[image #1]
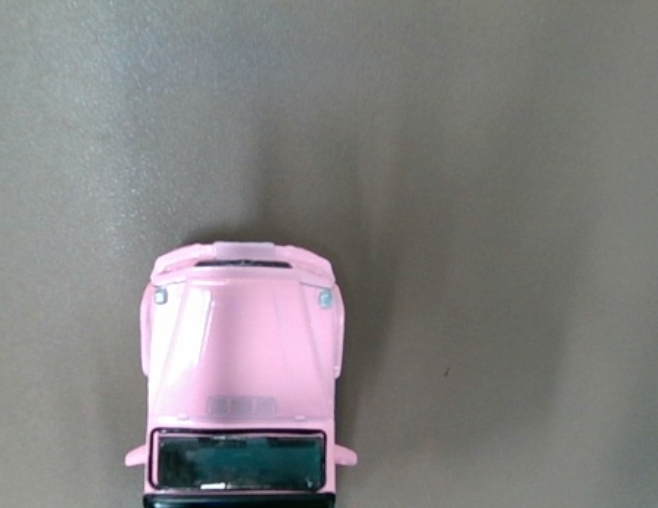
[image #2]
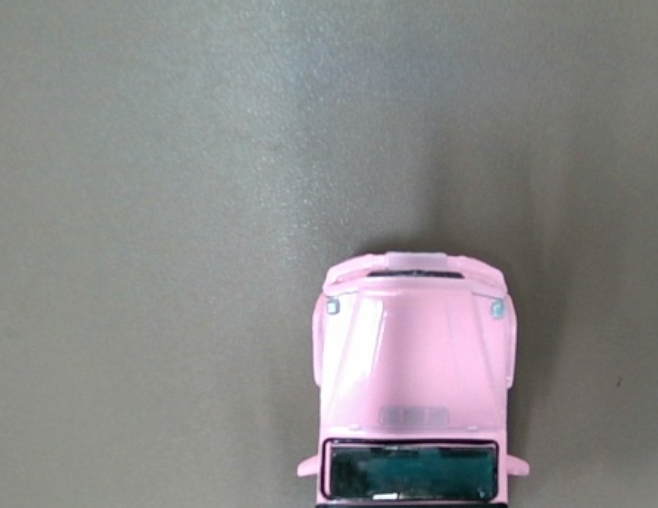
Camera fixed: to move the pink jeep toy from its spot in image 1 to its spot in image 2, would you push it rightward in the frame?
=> Yes.
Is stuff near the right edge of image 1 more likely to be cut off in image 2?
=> Yes.
